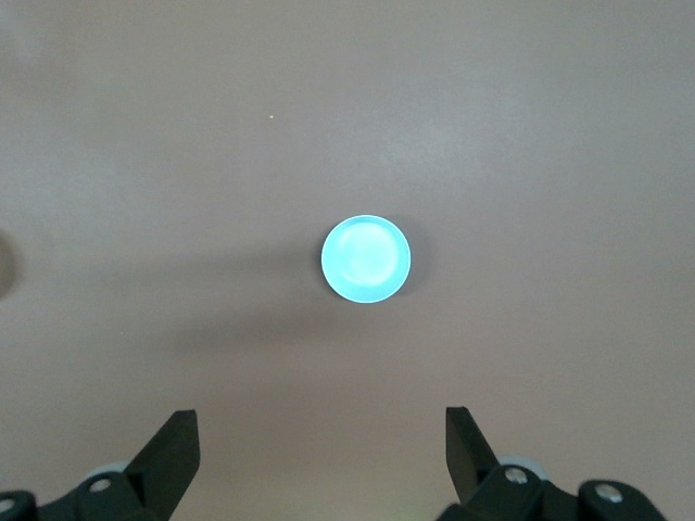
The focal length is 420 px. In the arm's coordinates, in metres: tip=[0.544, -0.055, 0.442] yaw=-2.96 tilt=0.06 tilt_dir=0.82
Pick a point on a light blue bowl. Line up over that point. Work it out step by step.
Light blue bowl: pixel (365, 255)
Going straight down, the gripper lands at: (355, 255)
Error right in the image ≈ 0.013 m
Error up in the image ≈ 0.001 m
Image right, in the arm's axes = (cos(yaw), sin(yaw)) = (cos(-2.96), sin(-2.96)) = (-0.984, -0.181)
Image up, in the arm's axes = (-sin(yaw), cos(yaw)) = (0.181, -0.984)
Move = error right * image right + error up * image up = 0.013 * (-0.984, -0.181) + 0.001 * (0.181, -0.984) = (-0.013, -0.003) m
New position = tip + move = (0.544, -0.055) + (-0.013, -0.003) = (0.531, -0.058) m
Length of the move = sqrt((-0.013)^2 + (-0.003)^2) = 0.013 m
Lined up already (within 0.02 m)? 0.013 < 0.02, so yes
